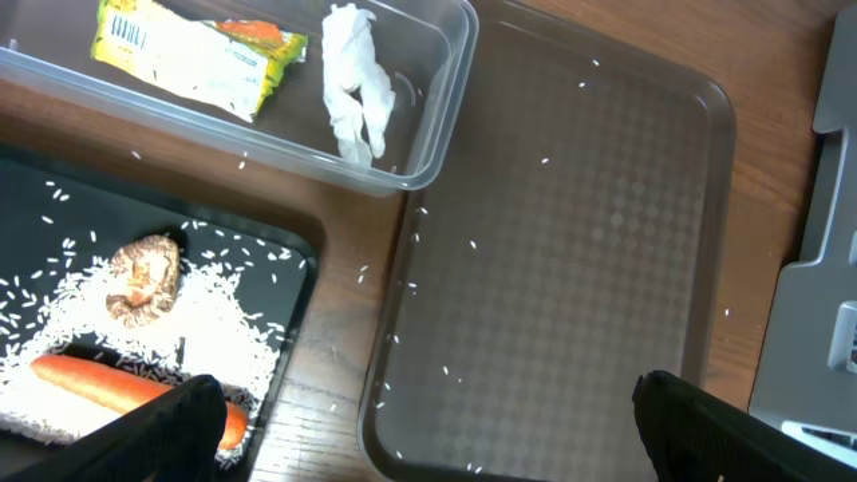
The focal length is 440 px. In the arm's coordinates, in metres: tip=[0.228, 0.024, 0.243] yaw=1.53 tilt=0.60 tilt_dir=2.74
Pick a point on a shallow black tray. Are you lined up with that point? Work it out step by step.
Shallow black tray: at (160, 213)
Going straight down, the gripper lands at: (351, 316)
Offset right in the picture ≈ -0.140 m
Offset up in the picture ≈ 0.074 m
Picture right, in the arm's axes = (cos(yaw), sin(yaw)) = (cos(1.53), sin(1.53)) = (0.041, 0.999)
Picture up, in the arm's axes = (-sin(yaw), cos(yaw)) = (-0.999, 0.041)
Move = offset right × picture right + offset up × picture up = -0.140 × (0.041, 0.999) + 0.074 × (-0.999, 0.041) = (-0.080, -0.137) m
New position = tip + move = (0.228, 0.024) + (-0.080, -0.137) = (0.148, -0.113) m
Length of the move = √((-0.080)² + (-0.137)²) = 0.159 m
Lined up (within 0.02 m)? 0.159 ≥ 0.02, so no
